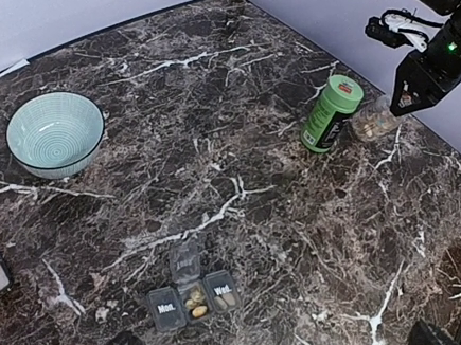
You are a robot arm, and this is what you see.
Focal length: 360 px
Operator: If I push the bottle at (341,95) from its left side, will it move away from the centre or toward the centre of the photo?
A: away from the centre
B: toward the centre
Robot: A
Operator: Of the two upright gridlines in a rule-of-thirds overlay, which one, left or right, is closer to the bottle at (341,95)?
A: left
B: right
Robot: B
